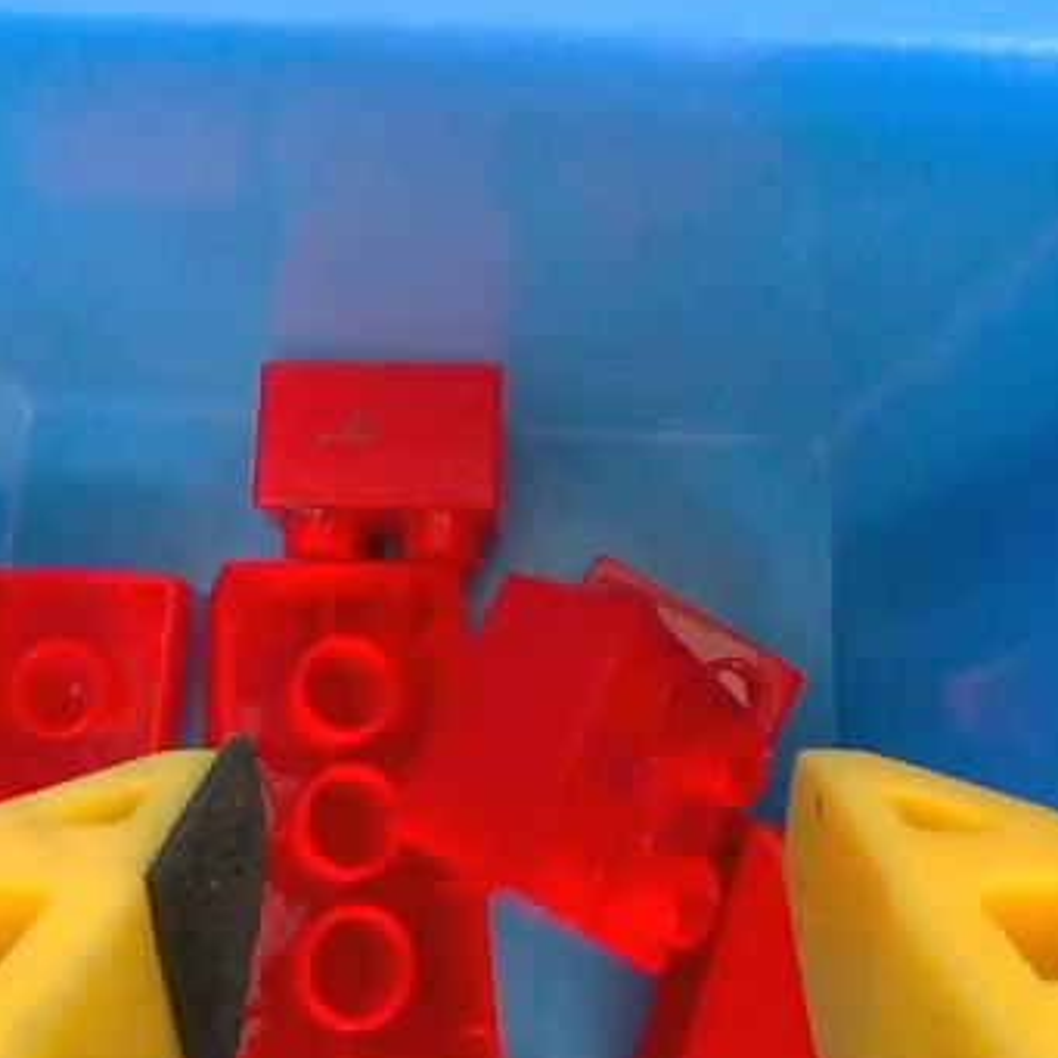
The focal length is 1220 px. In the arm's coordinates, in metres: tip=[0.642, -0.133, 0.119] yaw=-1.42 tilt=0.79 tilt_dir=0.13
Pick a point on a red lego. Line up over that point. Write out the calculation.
Red lego: at (584, 771)
Going straight down, the gripper lands at: (509, 812)
Offset right in the image ≈ 0.008 m
Offset up in the image ≈ 0.005 m
Image right, in the arm's axes = (cos(yaw), sin(yaw)) = (cos(-1.42), sin(-1.42)) = (0.150, -0.989)
Image up, in the arm's axes = (-sin(yaw), cos(yaw)) = (0.989, 0.150)
Move = offset right × image right + offset up × image up = 0.008 × (0.150, -0.989) + 0.005 × (0.989, 0.150) = (0.006, -0.007) m
Goal = tip + move = (0.642, -0.133) + (0.006, -0.007) = (0.648, -0.140) m
Distance to move = √(0.006² + (-0.007)²) = 0.009 m
Lined up to begin with (within 0.02 m)? 0.009 < 0.02, so yes
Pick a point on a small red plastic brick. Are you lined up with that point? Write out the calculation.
Small red plastic brick: at (66, 662)
Going straight down, the gripper lands at: (509, 812)
Offset right in the image ≈ -0.061 m
Offset up in the image ≈ 0.019 m
Image right, in the arm's axes = (cos(yaw), sin(yaw)) = (cos(-1.42), sin(-1.42)) = (0.150, -0.989)
Image up, in the arm's axes = (-sin(yaw), cos(yaw)) = (0.989, 0.150)
Move = offset right × image right + offset up × image up = -0.061 × (0.150, -0.989) + 0.019 × (0.989, 0.150) = (0.010, 0.063) m
Goal = tip + move = (0.642, -0.133) + (0.010, 0.063) = (0.652, -0.070) m
Distance to move = √(0.010² + 0.063²) = 0.064 m
Lined up (within 0.02 m)? 0.064 ≥ 0.02, so no
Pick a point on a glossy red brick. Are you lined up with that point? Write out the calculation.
Glossy red brick: at (727, 1034)
Going straight down, the gripper lands at: (509, 812)
Offset right in the image ≈ 0.025 m
Offset up in the image ≈ -0.024 m
Image right, in the arm's axes = (cos(yaw), sin(yaw)) = (cos(-1.42), sin(-1.42)) = (0.150, -0.989)
Image up, in the arm's axes = (-sin(yaw), cos(yaw)) = (0.989, 0.150)
Move = offset right × image right + offset up × image up = 0.025 × (0.150, -0.989) + (-0.024) × (0.989, 0.150) = (-0.020, -0.028) m
Goal = tip + move = (0.642, -0.133) + (-0.020, -0.028) = (0.622, -0.161) m
Distance to move = √((-0.020)² + (-0.028)²) = 0.034 m
Lined up (within 0.02 m)? 0.034 ≥ 0.02, so no
